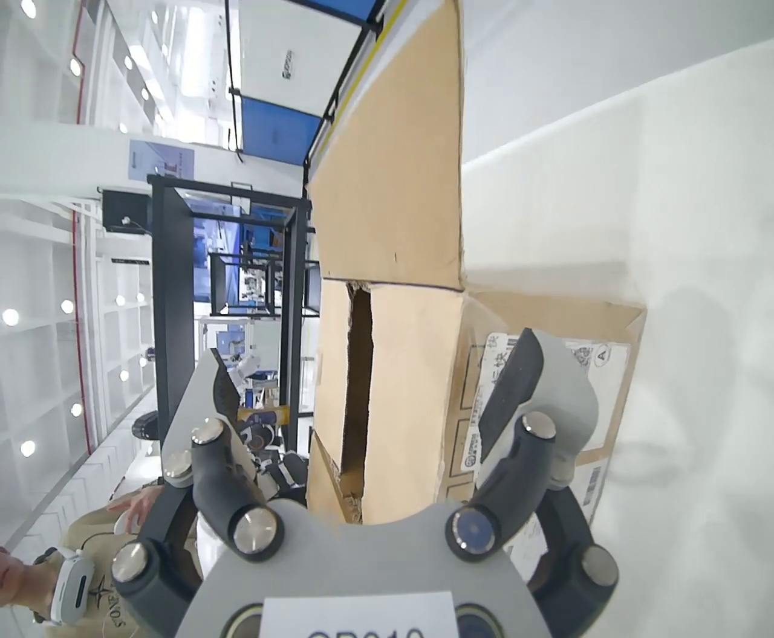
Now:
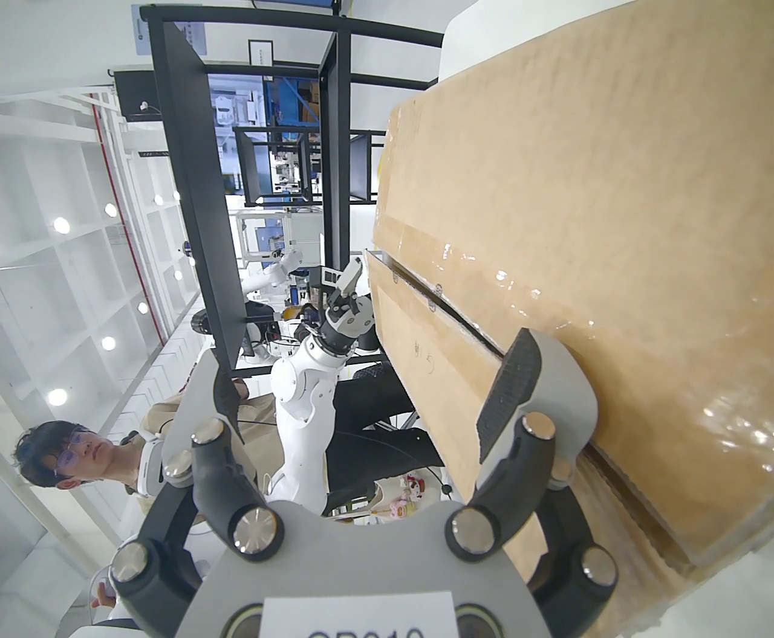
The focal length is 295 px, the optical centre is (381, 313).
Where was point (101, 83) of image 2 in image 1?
[88, 196]
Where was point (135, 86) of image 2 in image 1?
[122, 204]
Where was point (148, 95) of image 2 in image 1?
[132, 212]
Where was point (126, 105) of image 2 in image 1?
[109, 218]
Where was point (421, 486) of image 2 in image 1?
hidden
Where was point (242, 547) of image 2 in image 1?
on the gripper
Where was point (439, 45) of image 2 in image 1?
hidden
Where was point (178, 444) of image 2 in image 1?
on the gripper
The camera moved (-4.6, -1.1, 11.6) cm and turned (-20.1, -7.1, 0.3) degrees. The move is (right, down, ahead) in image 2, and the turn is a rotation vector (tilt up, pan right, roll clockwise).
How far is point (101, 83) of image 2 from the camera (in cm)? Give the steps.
In image 1: (88, 196)
Lens distortion: too large to triangulate
Estimated depth ≈ 250.3 cm
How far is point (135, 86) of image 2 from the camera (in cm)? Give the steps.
In image 1: (122, 204)
Lens distortion: too large to triangulate
Estimated depth ≈ 259.3 cm
